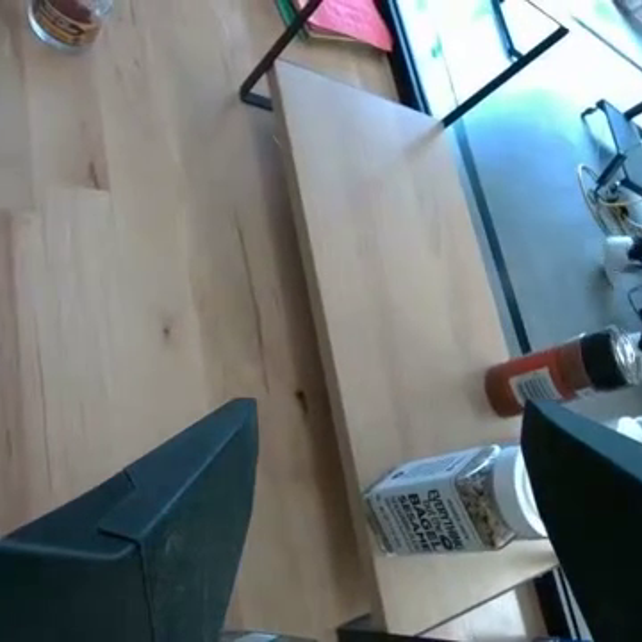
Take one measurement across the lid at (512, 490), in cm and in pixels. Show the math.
True span ≈ 4.0 cm
Edges: (501, 453), (527, 537)
Apparent span = √((527 - 501)² + (537 - 453)²) = 88 px
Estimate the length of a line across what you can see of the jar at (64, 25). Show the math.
True span ≈ 4.2 cm
Edges: (31, 25), (100, 25)
Apparent span = 100 - 31 = 69 px
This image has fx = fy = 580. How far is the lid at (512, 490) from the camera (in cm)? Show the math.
Distance = focal length · true span / apparent span = 580 · 4.0 / 88 = 26.4 cm
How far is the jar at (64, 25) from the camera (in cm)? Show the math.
Distance = focal length · true span / apparent span = 580 · 4.2 / 69 = 35.3 cm
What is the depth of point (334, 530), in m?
0.378
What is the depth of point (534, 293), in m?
2.320
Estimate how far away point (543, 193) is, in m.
2.691
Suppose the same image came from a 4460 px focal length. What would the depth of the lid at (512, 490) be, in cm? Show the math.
Distance = focal length · true span / apparent span = 4460 · 4.0 / 88 = 202.7 cm
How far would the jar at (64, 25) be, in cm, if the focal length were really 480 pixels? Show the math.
Distance = focal length · true span / apparent span = 480 · 4.2 / 69 = 29.2 cm
